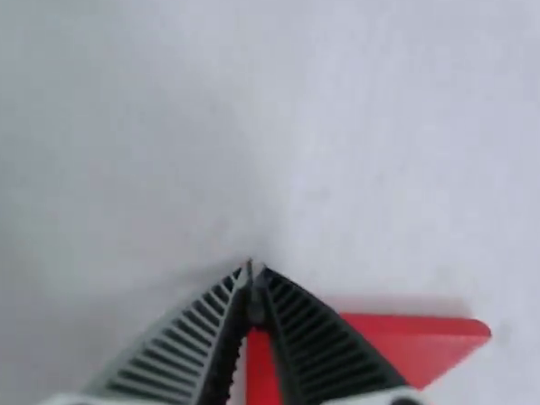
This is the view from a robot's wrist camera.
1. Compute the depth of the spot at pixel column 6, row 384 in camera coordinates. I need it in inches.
5.4 inches
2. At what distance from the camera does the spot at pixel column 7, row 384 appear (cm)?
13.7 centimetres
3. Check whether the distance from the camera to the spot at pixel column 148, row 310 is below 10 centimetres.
Nope
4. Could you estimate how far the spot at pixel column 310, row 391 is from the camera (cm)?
8.4 centimetres
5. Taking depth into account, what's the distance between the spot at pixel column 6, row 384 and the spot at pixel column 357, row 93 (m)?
0.147 metres
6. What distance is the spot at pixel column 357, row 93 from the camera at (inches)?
4.6 inches
